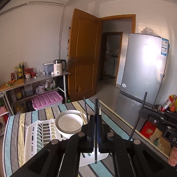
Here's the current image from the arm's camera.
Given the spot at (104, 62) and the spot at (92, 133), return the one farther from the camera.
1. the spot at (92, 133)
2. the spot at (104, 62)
2
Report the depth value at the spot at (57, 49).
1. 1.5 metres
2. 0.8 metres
1
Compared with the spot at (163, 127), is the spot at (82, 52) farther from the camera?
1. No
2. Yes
2
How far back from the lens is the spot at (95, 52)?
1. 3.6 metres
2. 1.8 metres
2
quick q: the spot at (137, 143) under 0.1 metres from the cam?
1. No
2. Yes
2
